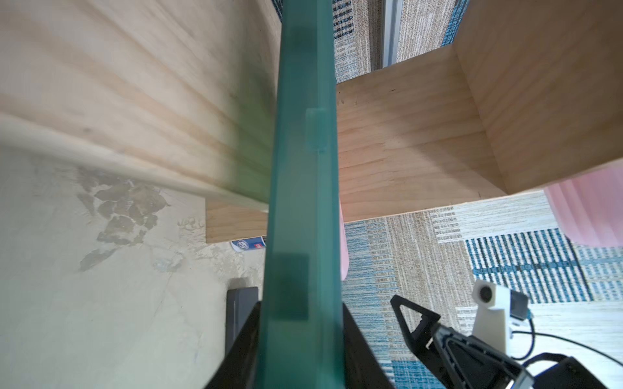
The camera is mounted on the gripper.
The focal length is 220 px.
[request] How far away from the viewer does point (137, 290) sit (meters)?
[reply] approx. 0.245 m
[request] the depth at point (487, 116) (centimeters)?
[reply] approx. 25.0 cm
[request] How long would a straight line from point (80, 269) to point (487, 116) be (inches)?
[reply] approx. 17.7 in
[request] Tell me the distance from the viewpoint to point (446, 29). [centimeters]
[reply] approx. 47.5 cm
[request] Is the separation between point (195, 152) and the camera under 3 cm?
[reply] no
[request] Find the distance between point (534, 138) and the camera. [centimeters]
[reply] approx. 19.4 cm
